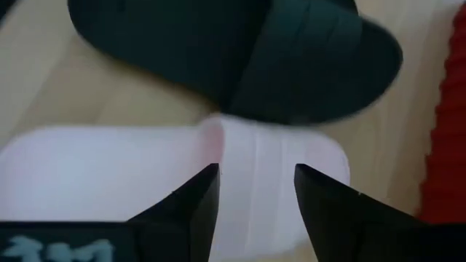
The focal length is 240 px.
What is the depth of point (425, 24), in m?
0.283
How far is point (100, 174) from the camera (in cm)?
15.6
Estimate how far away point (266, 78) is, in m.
0.157
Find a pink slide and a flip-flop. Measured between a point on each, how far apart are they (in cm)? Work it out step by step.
Pink slide: at (84, 174), depth ~ 15.4 cm
Flip-flop: at (292, 61), depth ~ 15.0 cm
Offset across the image ~ 15.4 cm
Depth offset = 15.4 - 15.0 = 0.4 cm
Total distance = sqrt(offset across the image**2 + depth offset**2) = sqrt(15.4**2 + 0.4**2) = 15.4 cm
